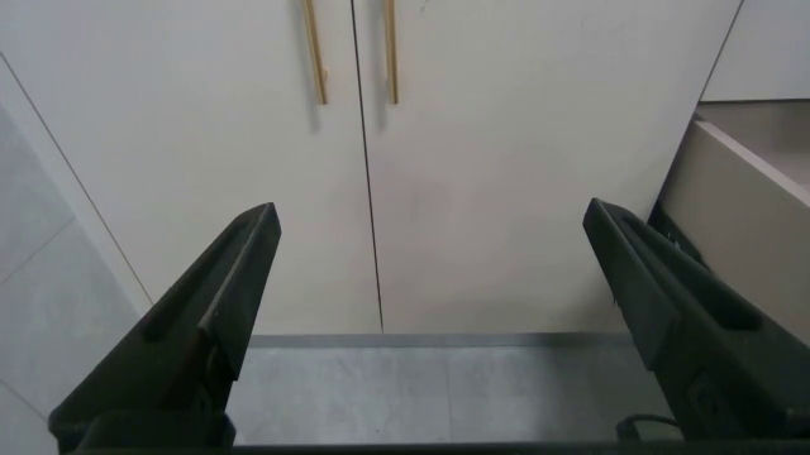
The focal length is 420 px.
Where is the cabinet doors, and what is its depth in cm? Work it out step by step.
Pixel: (508, 190)
Endpoints: (370, 166), (668, 166)
Size in the image = 668 - 370 = 298 px
Real size ≈ 40.0 cm
Distance from the camera = focal length * real size / size in the image = 420 * 40.0 / 298 = 56.4 cm
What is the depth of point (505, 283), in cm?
69.7
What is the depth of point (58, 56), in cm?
44.9
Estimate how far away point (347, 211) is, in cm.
59.7
